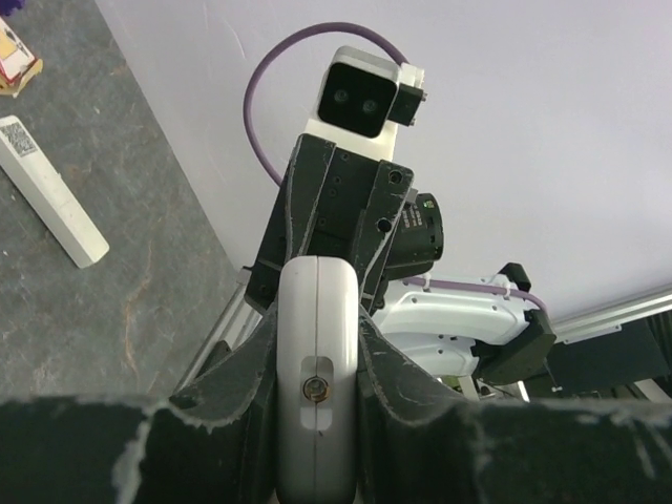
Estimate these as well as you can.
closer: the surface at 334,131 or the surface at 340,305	surface at 340,305
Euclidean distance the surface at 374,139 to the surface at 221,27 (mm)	533
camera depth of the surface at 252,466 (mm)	74
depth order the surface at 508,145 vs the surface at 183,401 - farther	surface at 508,145
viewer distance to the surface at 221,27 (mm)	692
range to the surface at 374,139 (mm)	283
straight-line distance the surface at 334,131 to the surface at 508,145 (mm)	535
